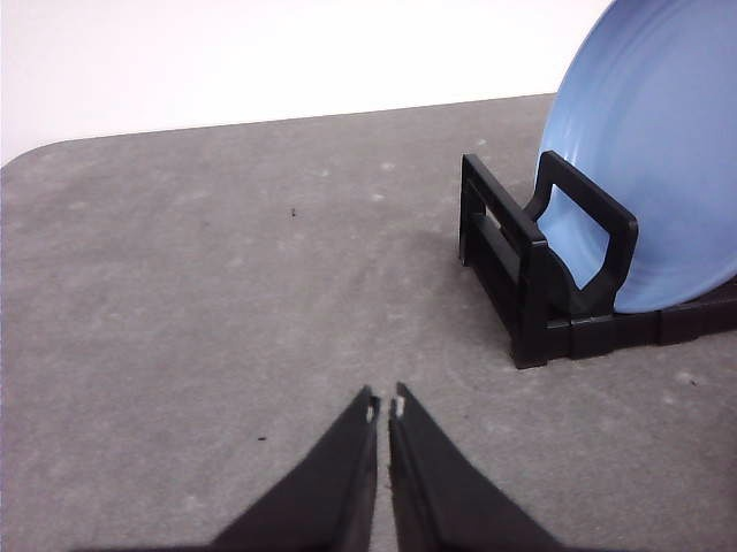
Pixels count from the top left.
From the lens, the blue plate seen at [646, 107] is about 322 mm away.
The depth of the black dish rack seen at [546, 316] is 272 mm.
